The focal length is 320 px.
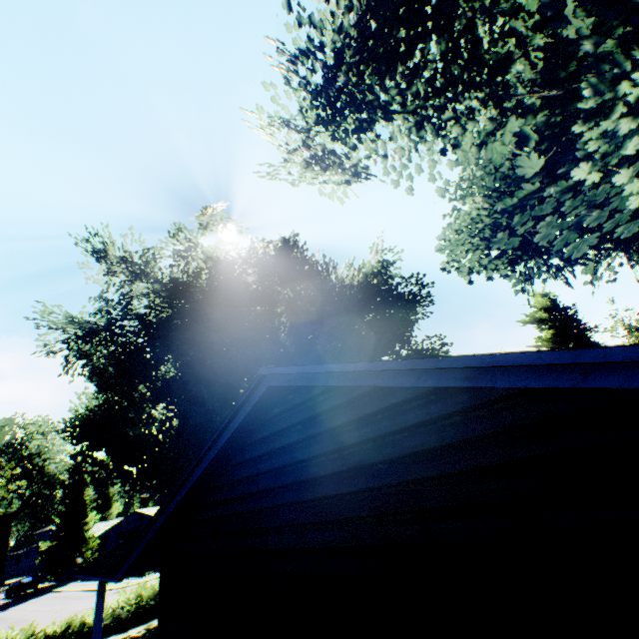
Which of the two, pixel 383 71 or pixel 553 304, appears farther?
pixel 553 304

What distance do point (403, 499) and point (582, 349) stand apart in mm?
2031

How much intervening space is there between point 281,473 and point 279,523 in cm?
59

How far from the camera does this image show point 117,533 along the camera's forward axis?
44.1 meters

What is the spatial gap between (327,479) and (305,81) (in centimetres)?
821

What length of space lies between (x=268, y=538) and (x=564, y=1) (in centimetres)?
894

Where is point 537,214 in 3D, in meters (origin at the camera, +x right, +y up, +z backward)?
(6.29, 3.04, -9.22)

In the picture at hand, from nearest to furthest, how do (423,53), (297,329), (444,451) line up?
(444,451)
(423,53)
(297,329)

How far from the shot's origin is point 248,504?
4684 mm

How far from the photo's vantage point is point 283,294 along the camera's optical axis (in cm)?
2623

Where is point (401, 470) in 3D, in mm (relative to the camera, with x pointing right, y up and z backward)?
(776, -1426, -3012)

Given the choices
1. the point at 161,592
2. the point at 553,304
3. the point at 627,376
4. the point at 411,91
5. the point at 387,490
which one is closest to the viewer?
the point at 627,376

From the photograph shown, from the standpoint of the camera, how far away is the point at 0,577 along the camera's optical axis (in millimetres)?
56656

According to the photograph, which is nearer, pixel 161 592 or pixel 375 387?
pixel 375 387

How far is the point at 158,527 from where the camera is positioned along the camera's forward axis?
18.4 ft

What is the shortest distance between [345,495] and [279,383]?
4.65ft

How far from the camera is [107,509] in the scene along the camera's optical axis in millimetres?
68938

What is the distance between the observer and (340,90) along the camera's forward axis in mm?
8172

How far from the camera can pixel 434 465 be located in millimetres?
2795

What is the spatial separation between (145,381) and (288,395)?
18.2 m

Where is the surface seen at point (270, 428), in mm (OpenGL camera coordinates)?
(-720, -1592, -4652)

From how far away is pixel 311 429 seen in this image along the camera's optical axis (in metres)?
4.02
